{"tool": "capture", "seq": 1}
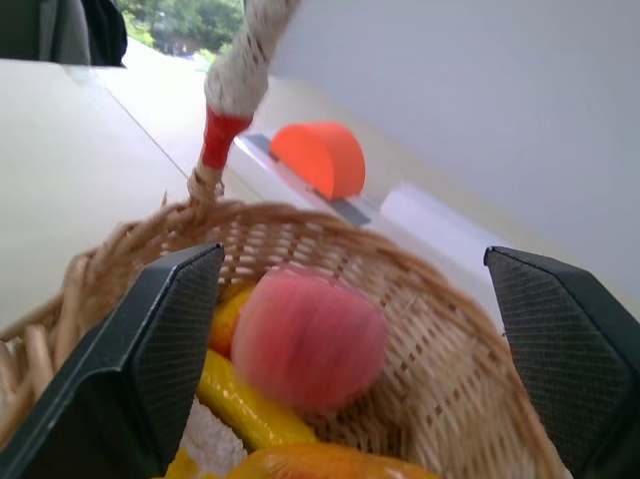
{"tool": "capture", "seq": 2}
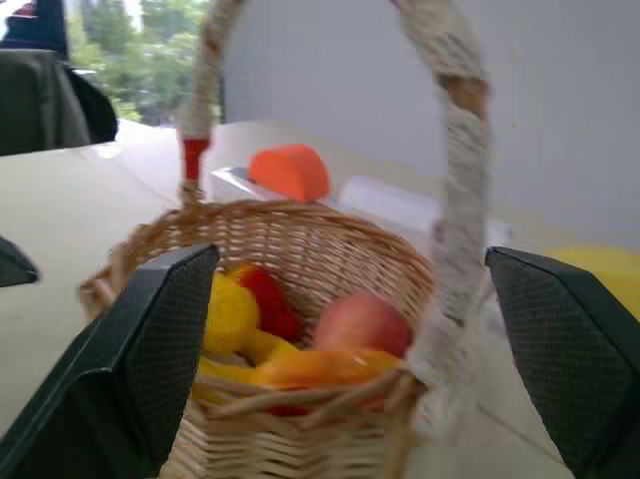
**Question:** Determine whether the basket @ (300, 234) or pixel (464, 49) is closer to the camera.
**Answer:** Pixel (464, 49)

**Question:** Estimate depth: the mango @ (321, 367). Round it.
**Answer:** Around 0.19m

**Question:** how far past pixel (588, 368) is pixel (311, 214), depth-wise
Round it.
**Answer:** Around 0.24m

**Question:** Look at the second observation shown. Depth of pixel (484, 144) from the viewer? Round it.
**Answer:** Around 0.13m

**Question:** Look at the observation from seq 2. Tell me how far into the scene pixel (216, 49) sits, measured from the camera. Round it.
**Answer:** Around 0.20m

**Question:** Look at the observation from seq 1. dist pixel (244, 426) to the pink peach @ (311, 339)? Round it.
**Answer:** Around 0.05m

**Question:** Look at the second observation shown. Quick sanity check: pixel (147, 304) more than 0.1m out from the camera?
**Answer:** No

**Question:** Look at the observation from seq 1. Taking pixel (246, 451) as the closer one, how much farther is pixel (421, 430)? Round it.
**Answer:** Around 0.04m

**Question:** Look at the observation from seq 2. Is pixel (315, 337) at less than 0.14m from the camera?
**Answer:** No

